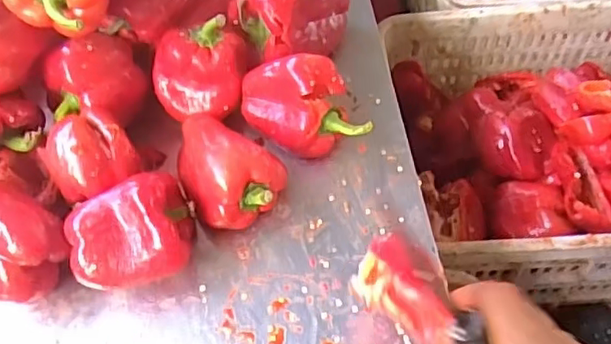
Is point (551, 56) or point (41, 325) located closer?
point (41, 325)

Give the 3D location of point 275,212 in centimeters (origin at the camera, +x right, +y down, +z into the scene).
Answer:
(-2.7, 3.7, 54.4)

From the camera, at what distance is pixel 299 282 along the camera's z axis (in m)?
0.506

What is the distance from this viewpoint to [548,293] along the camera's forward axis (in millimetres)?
772

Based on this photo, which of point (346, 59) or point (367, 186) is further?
point (346, 59)

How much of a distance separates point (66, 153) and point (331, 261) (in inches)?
9.48

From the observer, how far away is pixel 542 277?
2.375 ft

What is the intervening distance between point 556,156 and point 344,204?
0.304 m

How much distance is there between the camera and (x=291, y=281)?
50.7 cm

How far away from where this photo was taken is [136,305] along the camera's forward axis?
1.641ft

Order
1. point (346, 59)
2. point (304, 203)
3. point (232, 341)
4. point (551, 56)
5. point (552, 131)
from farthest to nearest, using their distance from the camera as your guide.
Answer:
point (551, 56) > point (552, 131) > point (346, 59) > point (304, 203) > point (232, 341)

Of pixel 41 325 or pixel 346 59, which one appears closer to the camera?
pixel 41 325

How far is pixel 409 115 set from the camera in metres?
0.833

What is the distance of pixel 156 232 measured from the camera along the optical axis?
1.546 ft

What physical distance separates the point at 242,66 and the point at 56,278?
0.254 metres

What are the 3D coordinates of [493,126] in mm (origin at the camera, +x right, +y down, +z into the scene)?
(230, -56, 727)

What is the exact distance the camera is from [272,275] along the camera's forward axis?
1.676ft

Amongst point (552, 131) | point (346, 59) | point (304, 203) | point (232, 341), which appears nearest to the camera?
point (232, 341)

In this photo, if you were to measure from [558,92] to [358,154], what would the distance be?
0.334m

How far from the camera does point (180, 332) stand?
1.591 feet

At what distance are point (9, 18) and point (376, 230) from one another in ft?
1.194

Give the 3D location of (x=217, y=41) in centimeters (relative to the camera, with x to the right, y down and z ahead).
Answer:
(-8.3, -12.2, 55.8)

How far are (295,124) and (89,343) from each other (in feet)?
0.838
